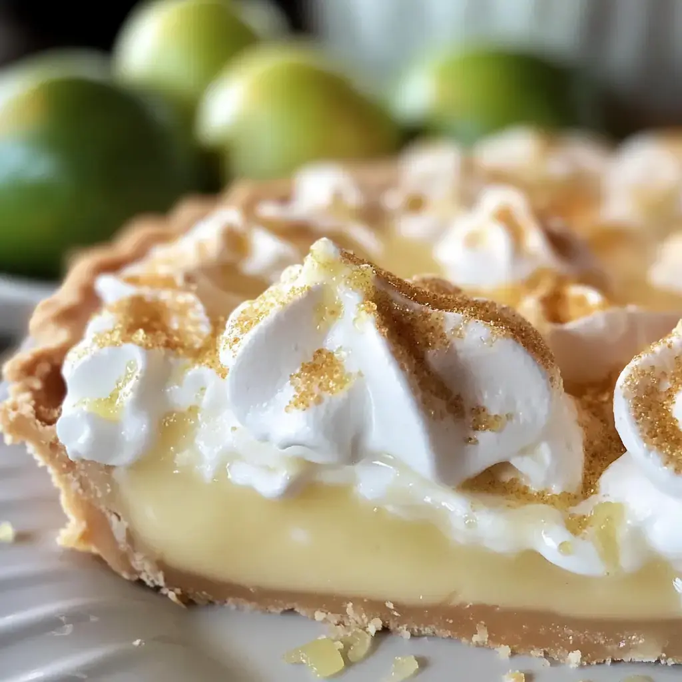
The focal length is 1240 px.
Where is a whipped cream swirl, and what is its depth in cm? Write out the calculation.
Pixel: (397, 375)
Edge pixels: (226, 330), (580, 430)
Size in pixels = √((580 − 226)² + (430 − 330)²) = 368 px
Actual size ≈ 4.8 cm
Depth = focal length × actual size / size in pixels = 1240 × 4.8 / 368 = 16.2 cm
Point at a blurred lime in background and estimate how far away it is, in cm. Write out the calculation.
Pixel: (491, 94)
Edge pixels: (393, 92), (598, 94)
Size in pixels = √((598 − 393)² + (94 − 92)²) = 205 px
Actual size ≈ 5.0 cm
Depth = focal length × actual size / size in pixels = 1240 × 5.0 / 205 = 30.2 cm
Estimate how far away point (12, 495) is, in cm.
18.2
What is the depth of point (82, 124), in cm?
25.6
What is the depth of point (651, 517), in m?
0.158
